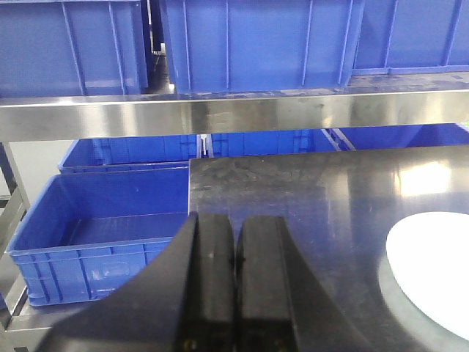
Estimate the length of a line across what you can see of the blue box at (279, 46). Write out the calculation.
Actual size ≈ 31.8 cm
Opposite edges: (166, 46), (355, 46)
Apparent size = 355 - 166 = 189 px
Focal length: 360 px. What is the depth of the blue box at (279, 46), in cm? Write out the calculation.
Distance from the camera = focal length * actual size / apparent size = 360 * 31.8 / 189 = 60.6 cm
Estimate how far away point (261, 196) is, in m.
0.516
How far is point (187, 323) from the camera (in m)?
0.073
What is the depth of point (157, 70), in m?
0.757
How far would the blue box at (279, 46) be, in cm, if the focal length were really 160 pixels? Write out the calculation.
Distance from the camera = focal length * actual size / apparent size = 160 * 31.8 / 189 = 26.9 cm
